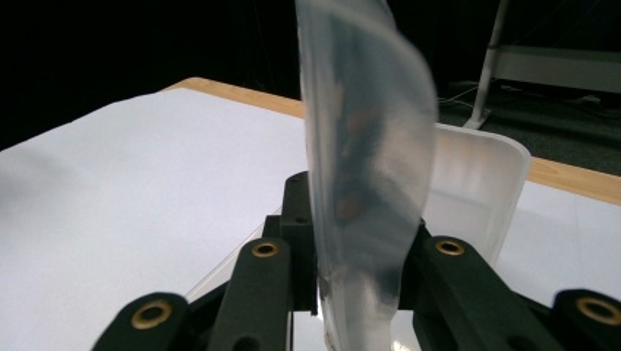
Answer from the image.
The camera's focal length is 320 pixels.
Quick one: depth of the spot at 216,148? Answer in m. Approximately 0.421 metres
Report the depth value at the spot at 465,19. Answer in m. Approximately 1.554 metres
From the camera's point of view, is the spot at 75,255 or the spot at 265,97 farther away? The spot at 265,97
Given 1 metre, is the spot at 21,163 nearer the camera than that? Yes
